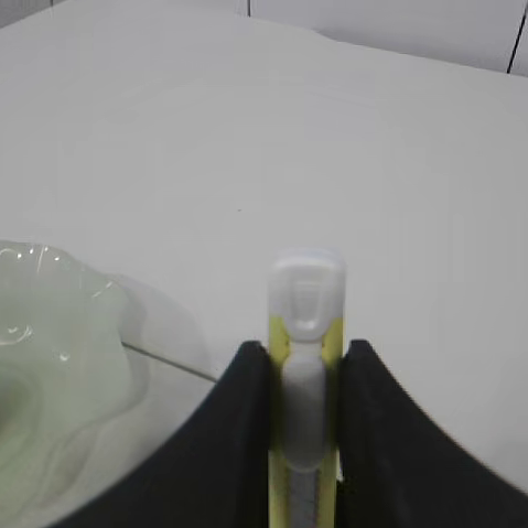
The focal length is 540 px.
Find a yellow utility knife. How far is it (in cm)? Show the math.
Pixel: (308, 278)
Edge pixels: (272, 389), (335, 389)
Size in the image = 335 − 272 = 63 px
True size ≈ 1.3 cm
Distance = focal length × true size / size in the image = 540 × 1.3 / 63 = 11.1 cm
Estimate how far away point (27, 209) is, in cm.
49.3
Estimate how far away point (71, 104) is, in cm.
63.8
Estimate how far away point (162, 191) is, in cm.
51.7
